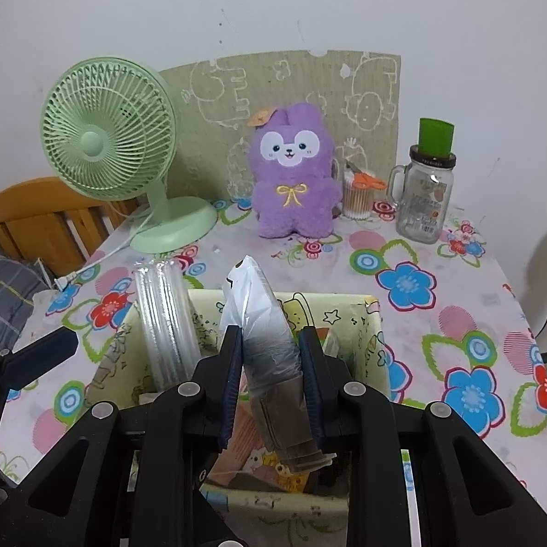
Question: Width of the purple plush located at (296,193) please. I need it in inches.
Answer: ~5 in

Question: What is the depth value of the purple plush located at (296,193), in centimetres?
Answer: ~40 cm

